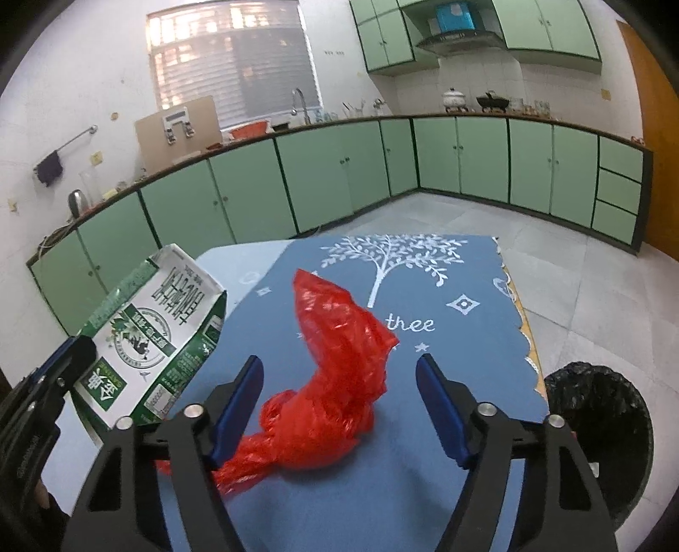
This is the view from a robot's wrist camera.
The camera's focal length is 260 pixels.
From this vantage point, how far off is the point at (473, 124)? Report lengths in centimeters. 156.1 cm
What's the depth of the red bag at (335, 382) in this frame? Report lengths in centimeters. 11.9 cm
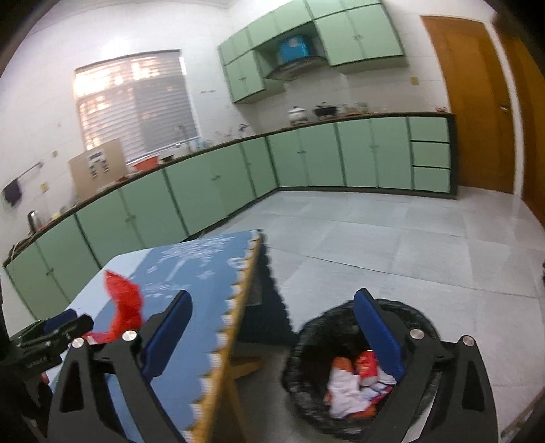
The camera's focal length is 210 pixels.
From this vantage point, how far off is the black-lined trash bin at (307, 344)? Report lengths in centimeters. 42.1 cm
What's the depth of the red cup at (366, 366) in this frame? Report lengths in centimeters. 41.9 cm
